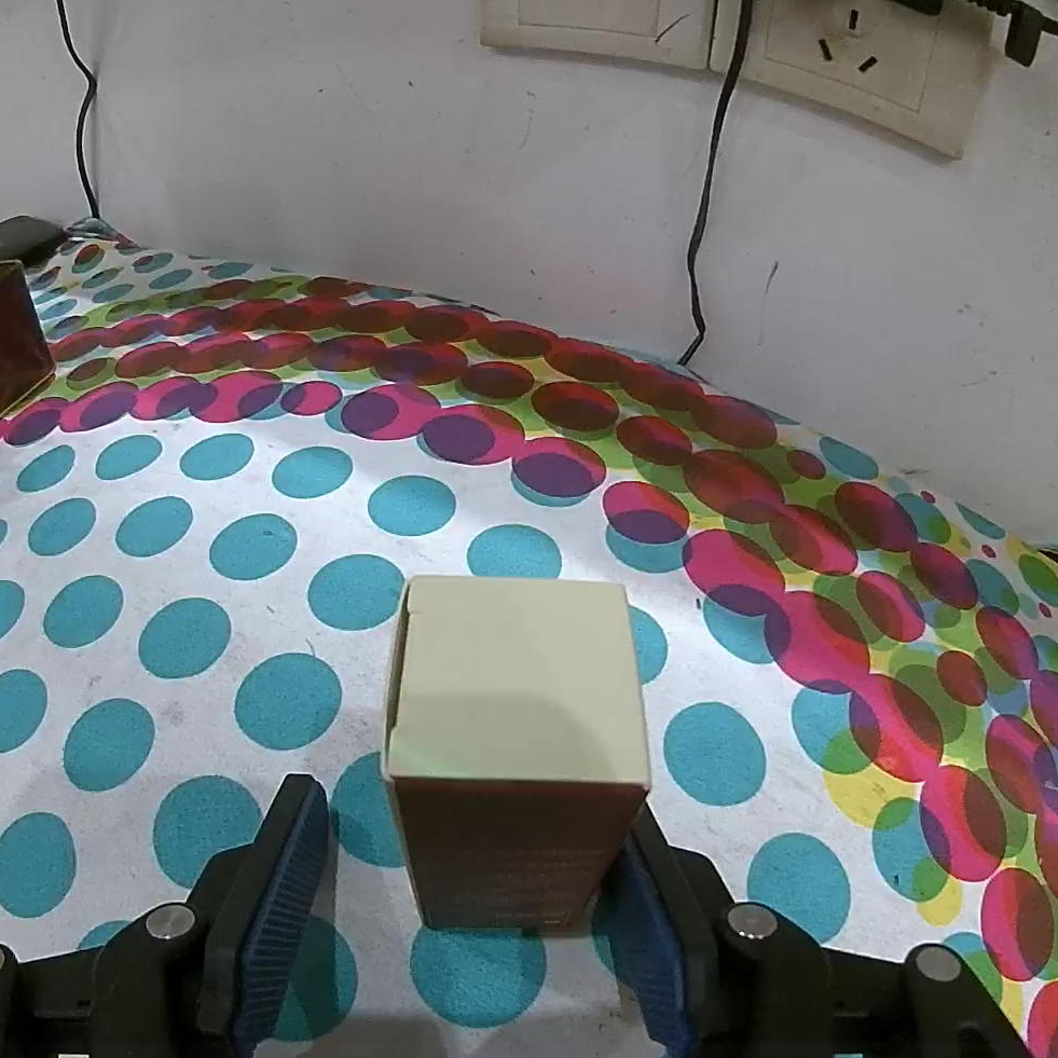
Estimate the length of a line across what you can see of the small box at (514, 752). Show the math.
Actual span ~ 2.8 cm
Edge pixels: (383, 752), (647, 752)
Apparent span = 647 - 383 = 264 px
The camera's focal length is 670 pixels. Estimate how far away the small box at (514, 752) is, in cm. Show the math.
Distance from the camera = focal length * actual span / apparent span = 670 * 2.8 / 264 = 7.1 cm
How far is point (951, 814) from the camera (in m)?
0.122
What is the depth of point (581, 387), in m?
0.224
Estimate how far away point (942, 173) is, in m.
0.127
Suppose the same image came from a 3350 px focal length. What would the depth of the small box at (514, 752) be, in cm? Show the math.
Distance from the camera = focal length * actual span / apparent span = 3350 * 2.8 / 264 = 35.5 cm
